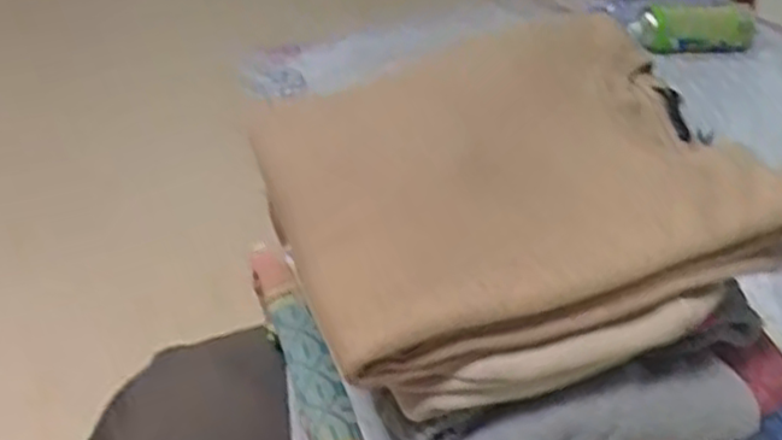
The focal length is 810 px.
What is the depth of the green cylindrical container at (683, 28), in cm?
133.2
